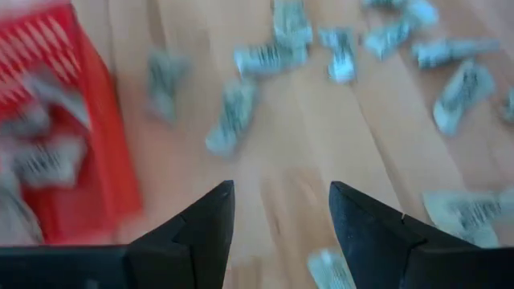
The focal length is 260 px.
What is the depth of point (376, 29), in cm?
21.3
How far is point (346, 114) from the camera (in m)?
0.192
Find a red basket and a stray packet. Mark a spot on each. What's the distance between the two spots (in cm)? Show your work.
Red basket: pixel (81, 212), depth ~ 17.4 cm
Stray packet: pixel (470, 87), depth ~ 18.1 cm
Gap in the image plane ~ 28.1 cm
Depth gap = 18.1 - 17.4 = 0.7 cm
Straight-line distance = sqrt(gap in the image plane**2 + depth gap**2) = sqrt(28.1**2 + 0.7**2) = 28.1 cm
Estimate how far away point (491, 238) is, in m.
0.159
